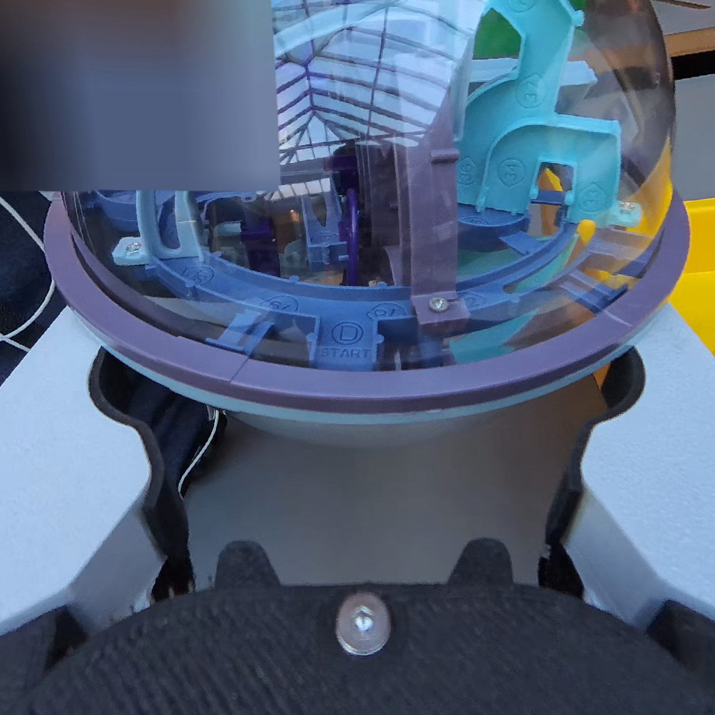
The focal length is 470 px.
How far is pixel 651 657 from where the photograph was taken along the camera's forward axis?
0.051 meters

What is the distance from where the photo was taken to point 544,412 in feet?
0.872

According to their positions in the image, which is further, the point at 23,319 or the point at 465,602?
the point at 23,319

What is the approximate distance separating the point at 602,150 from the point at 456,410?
61 mm

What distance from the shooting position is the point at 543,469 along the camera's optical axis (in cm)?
24.2

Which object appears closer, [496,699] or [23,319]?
[496,699]

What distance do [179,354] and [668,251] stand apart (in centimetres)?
10.2

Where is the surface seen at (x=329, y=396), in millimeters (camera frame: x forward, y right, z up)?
(77, -4, -6)

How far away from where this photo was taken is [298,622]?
0.180ft

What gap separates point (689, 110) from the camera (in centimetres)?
52.7

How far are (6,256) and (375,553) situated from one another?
0.743 ft

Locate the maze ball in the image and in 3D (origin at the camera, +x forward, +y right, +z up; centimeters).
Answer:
[418,157], at (8.3, 1.1, 3.7)

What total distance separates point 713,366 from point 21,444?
12.1cm

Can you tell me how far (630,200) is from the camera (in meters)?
0.093

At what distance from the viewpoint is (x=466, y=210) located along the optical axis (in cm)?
8.8

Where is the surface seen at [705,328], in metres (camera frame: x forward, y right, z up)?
(0.282, 0.212, 0.019)

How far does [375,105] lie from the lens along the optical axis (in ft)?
0.271
